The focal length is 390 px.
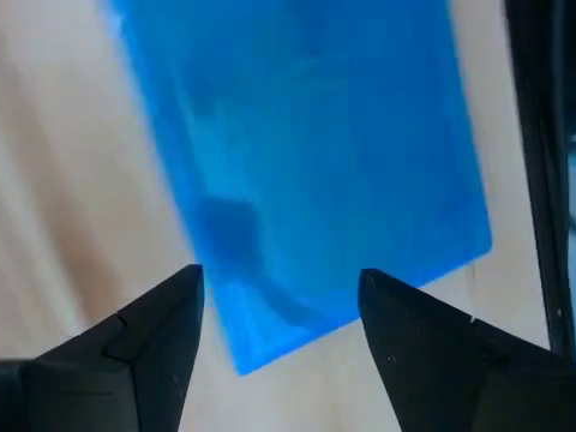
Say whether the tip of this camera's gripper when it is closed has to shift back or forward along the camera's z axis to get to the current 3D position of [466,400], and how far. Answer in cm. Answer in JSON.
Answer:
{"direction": "back", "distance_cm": 4.2}

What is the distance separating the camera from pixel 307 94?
155 mm

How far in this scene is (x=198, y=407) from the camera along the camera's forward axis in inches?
5.93

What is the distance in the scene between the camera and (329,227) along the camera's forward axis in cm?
16.6

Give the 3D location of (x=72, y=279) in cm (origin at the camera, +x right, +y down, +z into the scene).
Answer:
(-7.3, 2.1, 12.6)

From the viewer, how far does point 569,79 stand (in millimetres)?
209

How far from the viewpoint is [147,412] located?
0.196 feet

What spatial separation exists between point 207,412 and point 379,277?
0.325 feet

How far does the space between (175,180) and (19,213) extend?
51mm

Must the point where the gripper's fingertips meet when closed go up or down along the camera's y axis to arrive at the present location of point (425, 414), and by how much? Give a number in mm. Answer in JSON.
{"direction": "down", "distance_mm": 19}

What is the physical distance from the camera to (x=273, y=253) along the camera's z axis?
0.514 ft

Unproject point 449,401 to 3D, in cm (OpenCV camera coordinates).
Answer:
(2.9, 3.3, 7.2)

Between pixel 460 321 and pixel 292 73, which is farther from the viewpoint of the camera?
pixel 292 73

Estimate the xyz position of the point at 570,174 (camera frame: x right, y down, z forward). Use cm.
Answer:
(15.4, -2.3, 22.4)

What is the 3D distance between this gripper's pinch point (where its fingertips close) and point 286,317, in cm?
5.8

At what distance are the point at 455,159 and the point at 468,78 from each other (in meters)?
0.038

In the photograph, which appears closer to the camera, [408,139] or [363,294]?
[363,294]

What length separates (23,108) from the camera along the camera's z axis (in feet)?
0.377

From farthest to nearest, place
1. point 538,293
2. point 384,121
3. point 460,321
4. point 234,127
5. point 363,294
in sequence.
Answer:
point 538,293, point 384,121, point 234,127, point 363,294, point 460,321

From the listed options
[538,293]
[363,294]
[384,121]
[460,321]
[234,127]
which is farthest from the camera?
[538,293]

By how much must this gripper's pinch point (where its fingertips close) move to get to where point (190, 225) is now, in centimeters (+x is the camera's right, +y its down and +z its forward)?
(-3.7, -1.7, 3.1)

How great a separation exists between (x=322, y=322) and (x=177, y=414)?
3.92 inches

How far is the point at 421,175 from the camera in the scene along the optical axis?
18.4 cm

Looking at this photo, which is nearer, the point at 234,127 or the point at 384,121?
the point at 234,127

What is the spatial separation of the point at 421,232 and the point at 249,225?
0.283ft

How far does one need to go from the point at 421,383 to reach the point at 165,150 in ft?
0.347

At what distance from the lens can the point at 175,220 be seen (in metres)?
0.139
